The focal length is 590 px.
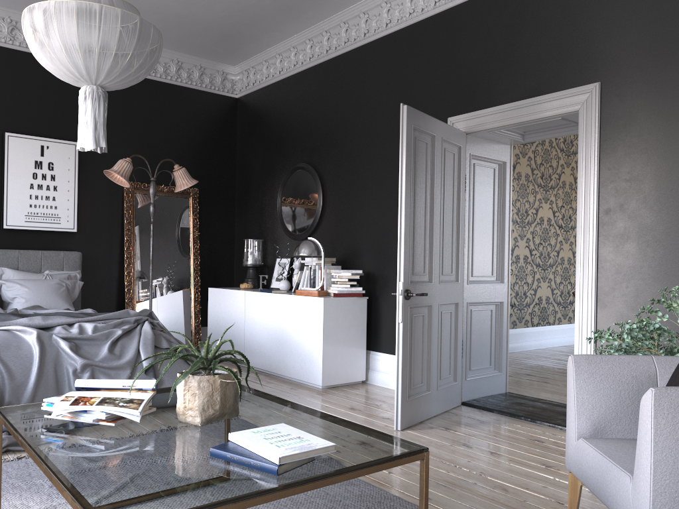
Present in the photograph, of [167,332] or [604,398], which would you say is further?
[167,332]

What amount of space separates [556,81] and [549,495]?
2983 millimetres

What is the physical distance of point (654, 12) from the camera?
3902mm

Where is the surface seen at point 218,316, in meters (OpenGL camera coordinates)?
(-1.49, -0.62, -7.22)

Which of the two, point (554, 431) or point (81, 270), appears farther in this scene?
point (81, 270)

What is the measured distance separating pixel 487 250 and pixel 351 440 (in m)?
3.67

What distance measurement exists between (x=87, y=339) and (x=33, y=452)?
2.68 m

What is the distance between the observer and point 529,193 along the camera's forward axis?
28.6 feet

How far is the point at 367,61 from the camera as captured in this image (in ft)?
20.1

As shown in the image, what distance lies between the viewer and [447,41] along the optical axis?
5285 mm

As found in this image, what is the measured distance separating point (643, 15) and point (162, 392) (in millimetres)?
3865

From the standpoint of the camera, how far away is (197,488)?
1.63 meters

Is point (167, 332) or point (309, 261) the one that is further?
point (309, 261)

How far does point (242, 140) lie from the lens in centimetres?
815

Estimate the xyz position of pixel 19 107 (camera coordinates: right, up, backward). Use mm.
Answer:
(-3566, 1775, -6552)

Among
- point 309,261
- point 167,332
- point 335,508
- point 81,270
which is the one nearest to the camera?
point 335,508

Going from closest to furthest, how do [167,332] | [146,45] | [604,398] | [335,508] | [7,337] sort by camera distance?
[604,398], [335,508], [146,45], [7,337], [167,332]

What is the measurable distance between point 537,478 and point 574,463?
0.81 meters

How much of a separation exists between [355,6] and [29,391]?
186 inches

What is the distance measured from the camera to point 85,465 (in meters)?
1.79

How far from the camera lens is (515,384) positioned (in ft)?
19.9

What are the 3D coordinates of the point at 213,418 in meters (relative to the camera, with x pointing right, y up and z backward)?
(-0.49, -0.59, -2.26)

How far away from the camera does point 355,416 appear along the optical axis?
4.66 meters
